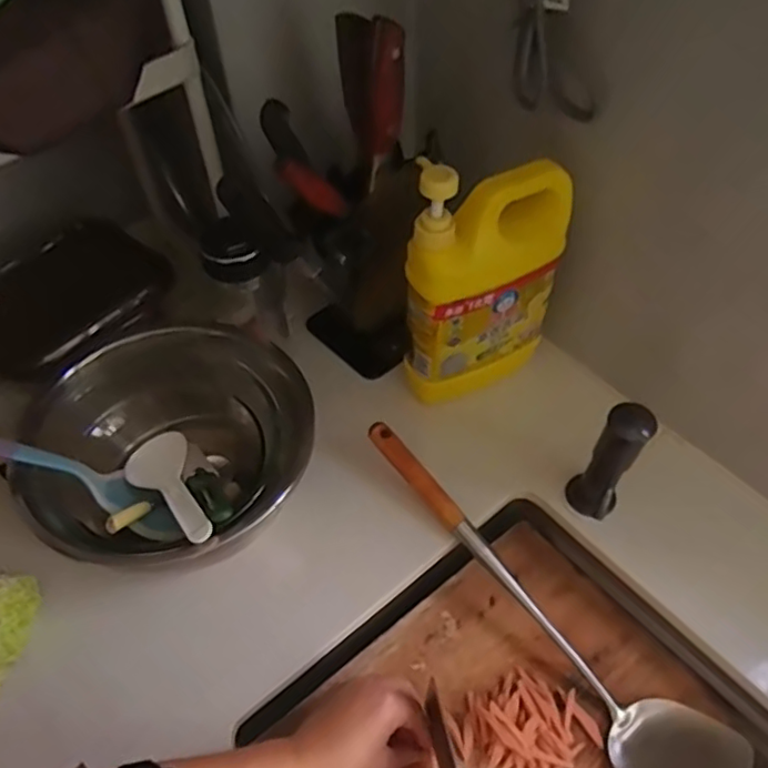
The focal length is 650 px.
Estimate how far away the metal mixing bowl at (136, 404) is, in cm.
59.4
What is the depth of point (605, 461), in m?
0.532
